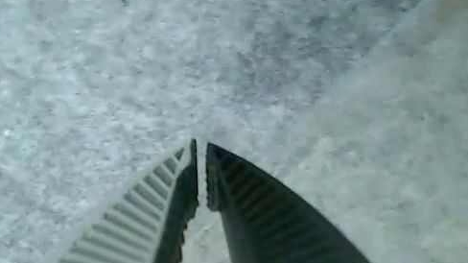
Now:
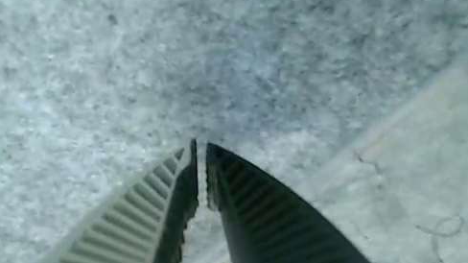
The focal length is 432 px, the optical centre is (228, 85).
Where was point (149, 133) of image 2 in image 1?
[152, 103]
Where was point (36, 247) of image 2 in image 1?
[54, 216]
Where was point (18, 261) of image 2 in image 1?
[38, 232]
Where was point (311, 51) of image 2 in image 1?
[280, 30]
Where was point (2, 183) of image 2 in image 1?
[31, 148]
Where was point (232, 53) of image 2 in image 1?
[217, 31]
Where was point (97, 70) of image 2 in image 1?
[112, 44]
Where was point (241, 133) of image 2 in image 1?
[228, 105]
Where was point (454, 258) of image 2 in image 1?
[436, 249]
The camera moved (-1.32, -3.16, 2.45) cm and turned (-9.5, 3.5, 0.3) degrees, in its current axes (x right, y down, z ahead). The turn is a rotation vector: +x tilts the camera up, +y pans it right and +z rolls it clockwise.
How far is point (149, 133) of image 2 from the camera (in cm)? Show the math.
Same point in image 1: (152, 103)
Lens distortion: small
With the camera's turn undone = (152, 103) rotated by (9.5, -3.5, -0.3) degrees = (124, 31)
Shift in y = 31 - 133 = -102 px
Pixels from centre = 31 - 85 = -54 px
Depth = (focal length · move down - pixels from centre · move ahead) / shift = (432 · (-3.16) - (-54) · 2.45) / (-102) = (-1365.12 - (-132.3)) / (-102) = -1232.82 / (-102) = 12.1 cm
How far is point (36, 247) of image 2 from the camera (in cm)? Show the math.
Same point in image 1: (54, 216)
Lens distortion: small
With the camera's turn undone = (54, 216) rotated by (9.5, -3.5, -0.3) degrees = (30, 144)
Shift in y = 144 - 247 = -103 px
Pixels from centre = 144 - 85 = 59 px
Depth = (focal length · move down - pixels from centre · move ahead) / shift = (432 · (-3.16) - 59 · 2.45) / (-103) = (-1365.12 - 144.55) / (-103) = -1509.67 / (-103) = 14.7 cm
